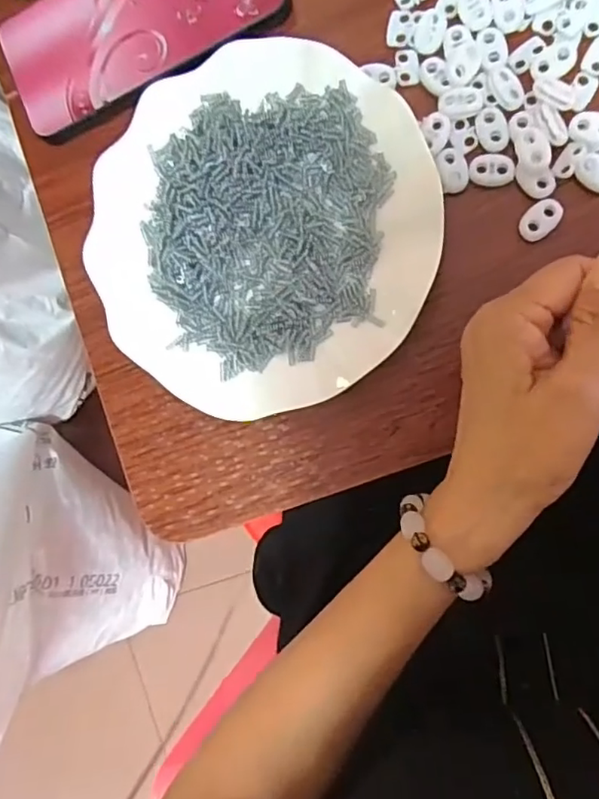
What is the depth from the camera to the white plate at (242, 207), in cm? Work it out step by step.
Opposite edges: (262, 37), (262, 419)
True size across the line of sight ≈ 20.2 cm
Size in the image = 419 - 37 = 382 px
Focal length ≈ 580 px
Depth = focal length * true size / size in the image = 580 * 20.2 / 382 = 30.7 cm
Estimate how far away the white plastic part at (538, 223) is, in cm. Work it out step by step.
Opposite edges: (558, 202), (522, 238)
True size across the line of sight ≈ 2.6 cm
Size in the image = sqrt((558 - 522)^2 + (238 - 202)^2) = 51 px
Depth = focal length * true size / size in the image = 580 * 2.6 / 51 = 29.6 cm
